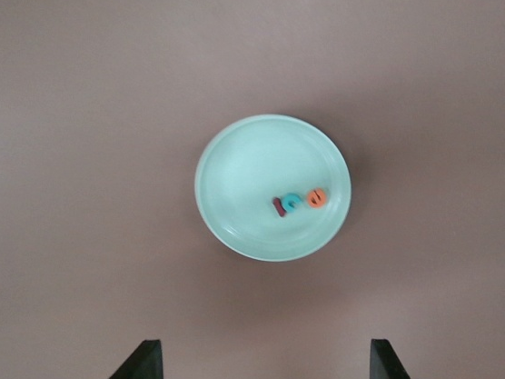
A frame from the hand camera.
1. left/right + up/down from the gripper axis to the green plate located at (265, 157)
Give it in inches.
left: 0.8, up: 4.3
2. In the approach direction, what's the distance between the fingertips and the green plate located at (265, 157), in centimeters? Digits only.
30.0
